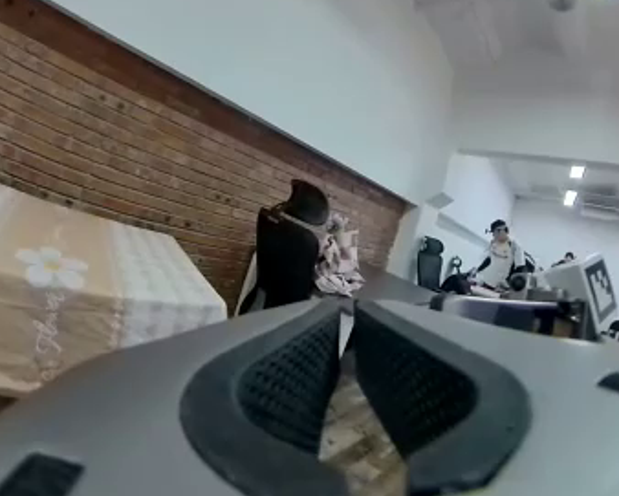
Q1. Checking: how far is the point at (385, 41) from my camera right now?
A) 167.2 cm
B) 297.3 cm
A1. A)

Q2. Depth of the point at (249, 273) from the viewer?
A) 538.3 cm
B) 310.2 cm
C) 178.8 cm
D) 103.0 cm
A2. C)

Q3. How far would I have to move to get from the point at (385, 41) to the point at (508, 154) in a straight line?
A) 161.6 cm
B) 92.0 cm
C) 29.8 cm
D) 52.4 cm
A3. A)

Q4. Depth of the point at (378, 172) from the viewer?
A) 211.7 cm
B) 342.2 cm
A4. A)

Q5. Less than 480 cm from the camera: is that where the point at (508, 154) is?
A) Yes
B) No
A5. A)

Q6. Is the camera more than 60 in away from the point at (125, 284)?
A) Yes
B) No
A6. B)

